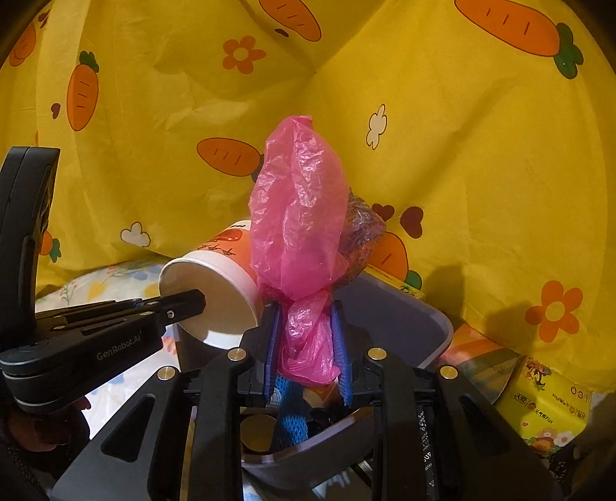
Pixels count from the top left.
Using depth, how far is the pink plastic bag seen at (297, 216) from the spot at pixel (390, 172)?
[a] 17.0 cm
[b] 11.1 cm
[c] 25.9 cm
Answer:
c
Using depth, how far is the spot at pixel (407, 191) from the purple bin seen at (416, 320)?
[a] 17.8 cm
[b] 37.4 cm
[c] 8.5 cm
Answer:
a
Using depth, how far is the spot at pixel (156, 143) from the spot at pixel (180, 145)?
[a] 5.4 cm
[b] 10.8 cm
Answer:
a
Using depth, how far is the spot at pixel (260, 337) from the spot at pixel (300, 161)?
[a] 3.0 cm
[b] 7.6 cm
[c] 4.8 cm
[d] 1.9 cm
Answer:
b
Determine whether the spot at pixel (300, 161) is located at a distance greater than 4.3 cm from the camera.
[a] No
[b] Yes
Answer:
b
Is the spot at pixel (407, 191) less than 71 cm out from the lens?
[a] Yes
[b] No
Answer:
a
